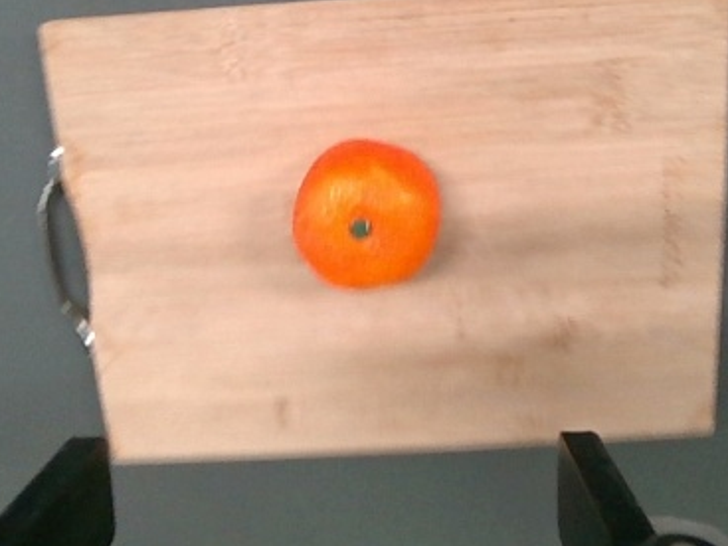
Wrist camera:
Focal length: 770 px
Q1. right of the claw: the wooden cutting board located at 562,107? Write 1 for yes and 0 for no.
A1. 1

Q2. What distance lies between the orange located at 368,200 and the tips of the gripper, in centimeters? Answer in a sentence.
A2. The gap from the gripper tips to the orange located at 368,200 is around 18 cm.

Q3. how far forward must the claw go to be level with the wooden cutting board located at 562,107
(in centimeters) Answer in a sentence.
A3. In the pointing direction, the distance still to close between the jaws and the wooden cutting board located at 562,107 is 22 cm.

